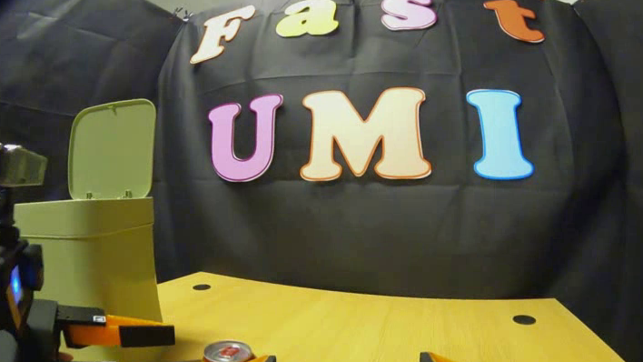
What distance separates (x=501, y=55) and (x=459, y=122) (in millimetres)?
335

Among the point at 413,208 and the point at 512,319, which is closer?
the point at 512,319

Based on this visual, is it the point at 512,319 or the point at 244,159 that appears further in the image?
the point at 244,159

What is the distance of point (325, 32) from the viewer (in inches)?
37.62

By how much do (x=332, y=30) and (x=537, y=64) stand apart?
687 millimetres

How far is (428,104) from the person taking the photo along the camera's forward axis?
2.613 feet

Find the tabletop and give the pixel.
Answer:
(394,347)

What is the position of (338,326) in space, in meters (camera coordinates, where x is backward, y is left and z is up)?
(-0.530, -0.032, -0.323)

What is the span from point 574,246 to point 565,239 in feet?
0.144

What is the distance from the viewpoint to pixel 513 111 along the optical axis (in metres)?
0.711

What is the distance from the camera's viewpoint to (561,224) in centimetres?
62.2

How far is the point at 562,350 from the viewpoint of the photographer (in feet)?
1.025

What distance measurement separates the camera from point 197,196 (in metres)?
0.998

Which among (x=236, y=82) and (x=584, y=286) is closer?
(x=584, y=286)

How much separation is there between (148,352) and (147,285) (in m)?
0.115

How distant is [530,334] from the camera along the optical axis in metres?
0.407

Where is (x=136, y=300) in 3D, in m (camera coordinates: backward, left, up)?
(-0.314, 0.255, -0.161)

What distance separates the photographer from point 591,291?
552 millimetres
